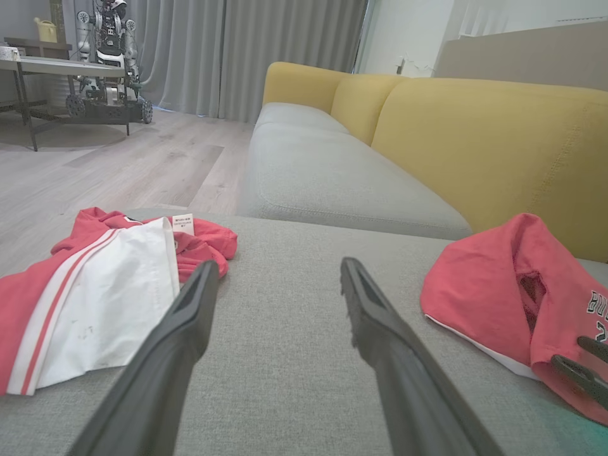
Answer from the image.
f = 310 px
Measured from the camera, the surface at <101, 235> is 285 mm away.
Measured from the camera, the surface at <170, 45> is 3034 mm away.
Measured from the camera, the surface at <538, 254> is 320 mm away.
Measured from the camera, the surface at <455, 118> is 981 mm away.
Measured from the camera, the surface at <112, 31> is 2114 mm away.
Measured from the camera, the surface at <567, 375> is 259 mm away.
